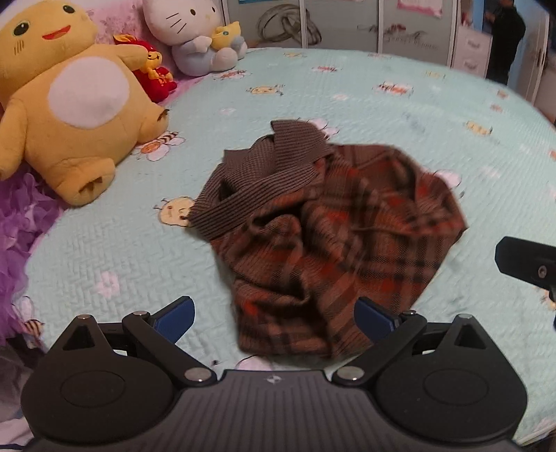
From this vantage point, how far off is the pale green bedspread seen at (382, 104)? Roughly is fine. 675 millimeters
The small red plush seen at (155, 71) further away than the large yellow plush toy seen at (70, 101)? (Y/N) Y
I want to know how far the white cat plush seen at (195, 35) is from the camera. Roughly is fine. 883 millimeters
